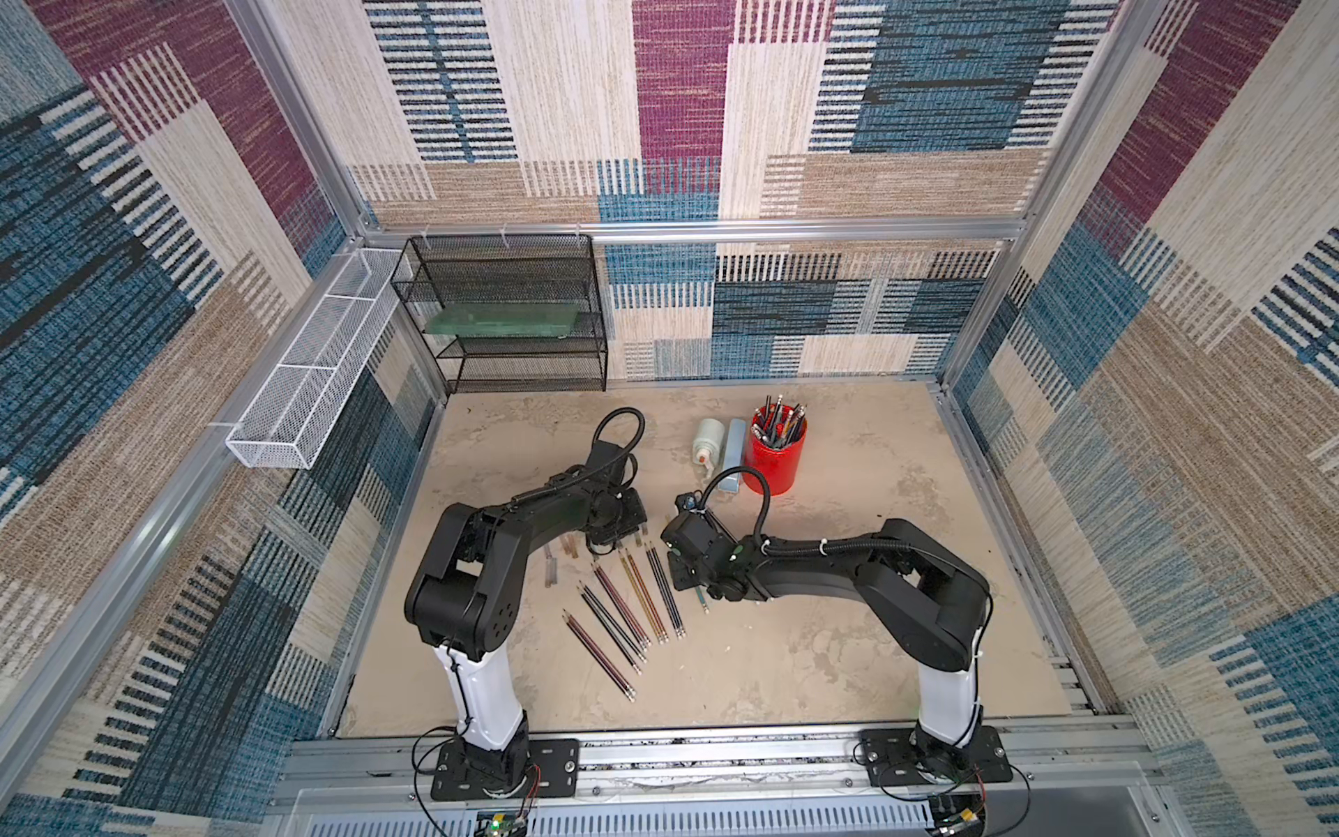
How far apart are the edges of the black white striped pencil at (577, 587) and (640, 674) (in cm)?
18.0
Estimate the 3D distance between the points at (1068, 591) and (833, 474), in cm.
43.5
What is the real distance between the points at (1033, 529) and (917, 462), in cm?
23.5
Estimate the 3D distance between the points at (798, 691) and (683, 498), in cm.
34.6
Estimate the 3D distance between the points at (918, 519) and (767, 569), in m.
0.509
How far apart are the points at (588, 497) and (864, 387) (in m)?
0.786
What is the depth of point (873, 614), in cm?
52.1
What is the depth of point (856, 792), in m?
0.736
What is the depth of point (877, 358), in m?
1.237
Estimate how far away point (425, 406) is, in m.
1.221
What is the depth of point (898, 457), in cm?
109.4
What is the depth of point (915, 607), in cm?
50.0
